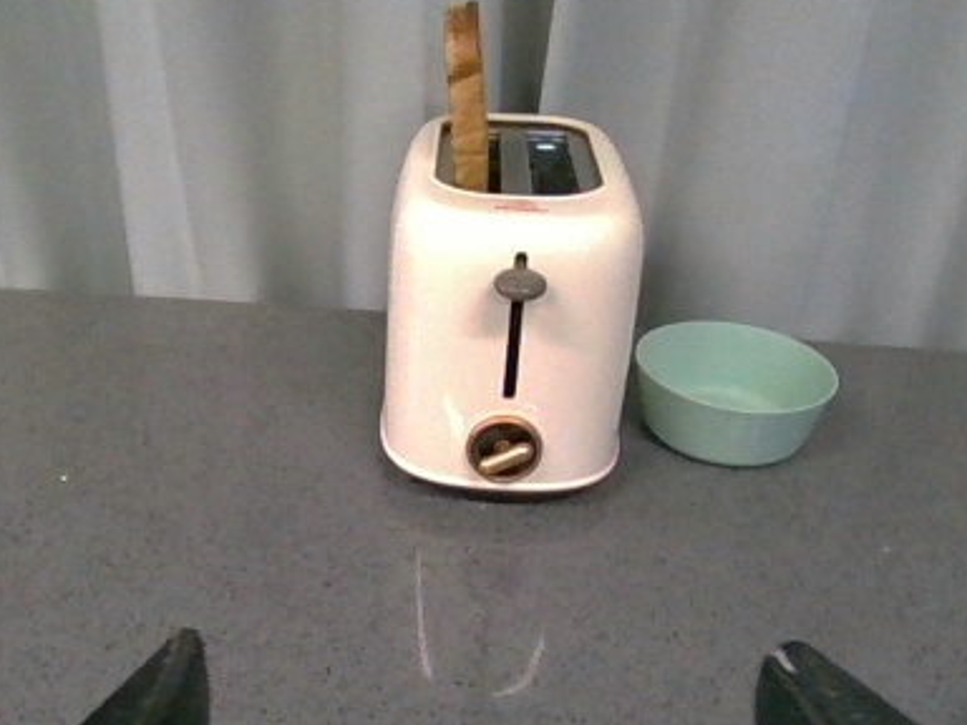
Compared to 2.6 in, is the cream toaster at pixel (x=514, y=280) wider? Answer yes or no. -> Yes.
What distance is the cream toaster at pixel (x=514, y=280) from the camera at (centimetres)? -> Close to 45.9 cm.
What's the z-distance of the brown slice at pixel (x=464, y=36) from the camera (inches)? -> Its depth is about 20.4 in.
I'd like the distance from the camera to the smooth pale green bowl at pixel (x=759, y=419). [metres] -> I'd estimate 0.566 m.
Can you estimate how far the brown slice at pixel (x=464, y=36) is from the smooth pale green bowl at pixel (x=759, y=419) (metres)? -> Best guess: 0.264 m.
